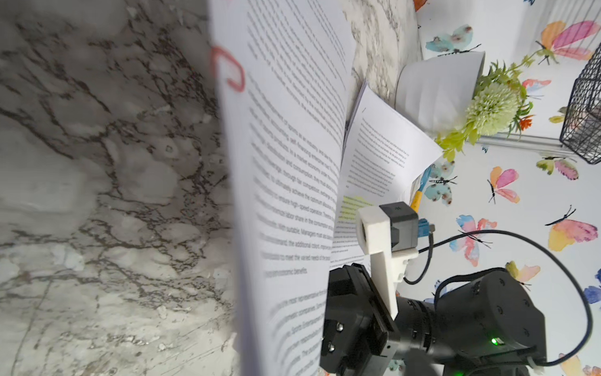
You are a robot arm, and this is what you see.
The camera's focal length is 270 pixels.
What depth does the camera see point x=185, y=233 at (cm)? Around 16.8 cm
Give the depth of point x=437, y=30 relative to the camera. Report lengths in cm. Around 51.8 cm
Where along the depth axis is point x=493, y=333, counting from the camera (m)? Around 0.170 m
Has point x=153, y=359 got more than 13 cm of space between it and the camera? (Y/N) Y
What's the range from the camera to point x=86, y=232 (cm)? Around 13.0 cm
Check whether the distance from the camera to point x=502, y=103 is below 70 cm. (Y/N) Y
